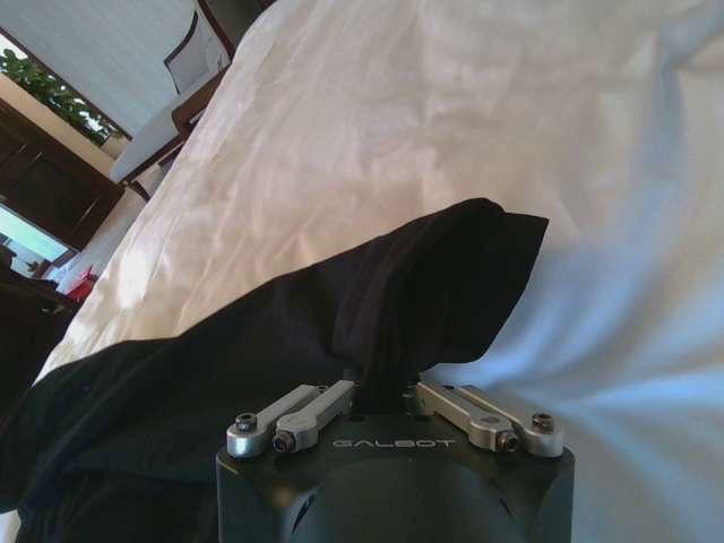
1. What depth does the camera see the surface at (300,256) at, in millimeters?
402 mm or so.
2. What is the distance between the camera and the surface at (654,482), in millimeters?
164 mm from the camera.
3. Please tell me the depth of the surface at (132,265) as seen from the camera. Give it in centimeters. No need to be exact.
69 cm or so.
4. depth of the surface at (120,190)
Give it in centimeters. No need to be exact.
The surface at (120,190) sits about 478 cm away.
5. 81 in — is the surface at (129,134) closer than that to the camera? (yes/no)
no
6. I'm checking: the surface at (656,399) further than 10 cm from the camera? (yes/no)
yes
